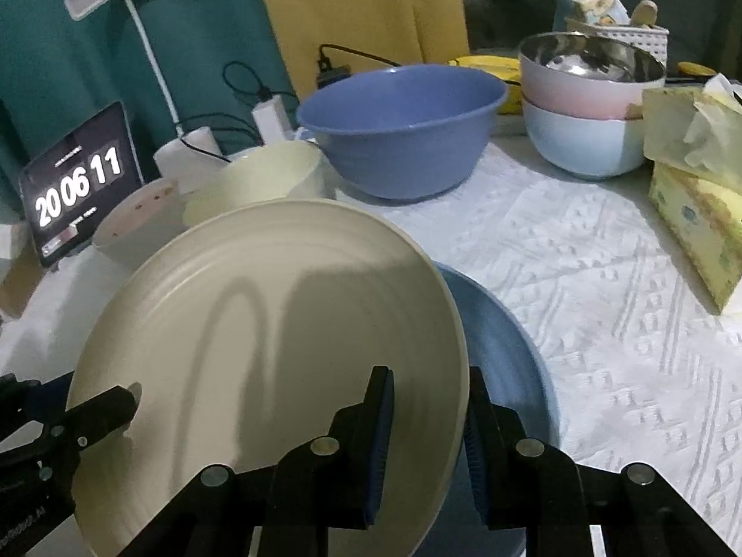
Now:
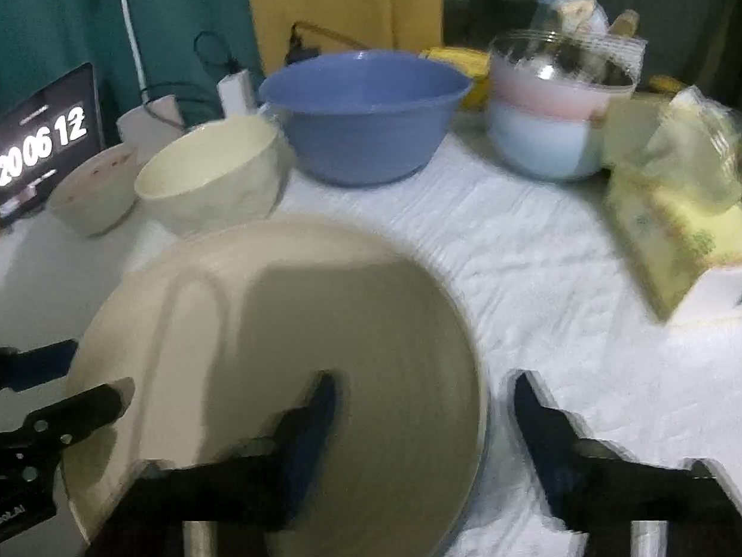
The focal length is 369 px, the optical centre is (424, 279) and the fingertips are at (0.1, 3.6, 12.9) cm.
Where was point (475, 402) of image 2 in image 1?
[542, 408]
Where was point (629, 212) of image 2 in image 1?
[674, 205]
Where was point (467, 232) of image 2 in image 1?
[518, 239]
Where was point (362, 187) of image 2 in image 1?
[409, 203]
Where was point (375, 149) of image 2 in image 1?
[418, 164]
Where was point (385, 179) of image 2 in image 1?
[431, 193]
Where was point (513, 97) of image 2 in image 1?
[548, 100]
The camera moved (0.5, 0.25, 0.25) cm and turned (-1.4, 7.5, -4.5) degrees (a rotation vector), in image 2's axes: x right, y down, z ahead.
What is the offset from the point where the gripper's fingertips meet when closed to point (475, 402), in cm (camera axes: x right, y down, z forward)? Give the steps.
Same point in image 1: (542, 408)
Lens distortion: small
Without the rotation = (542, 408) rotated by (1.4, -7.5, 4.5) degrees = (480, 401)
Disparity in x = 480 - 475 = 5 px, too small to triangulate
Depth by eye ≈ 13.5 cm
Right of the camera ≈ 1.9 cm
Down from the camera ≈ 4.7 cm
Offset = (right, down, depth) - fingertips = (1.9, 4.7, 13.5) - (0.1, 3.6, 12.9) = (1.8, 1.1, 0.6) cm
Would closing now pinch that exact spot? maybe
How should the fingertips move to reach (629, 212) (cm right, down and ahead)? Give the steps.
Same point in image 1: (674, 205)
Lens distortion: too large to triangulate
Depth by eye ≈ 22.1 cm
Right of the camera ≈ 14.0 cm
Down from the camera ≈ -4.6 cm
Offset = (right, down, depth) - fingertips = (14.0, -4.6, 22.1) - (0.1, 3.6, 12.9) = (13.9, -8.2, 9.2) cm
Would closing now pinch that exact spot? no
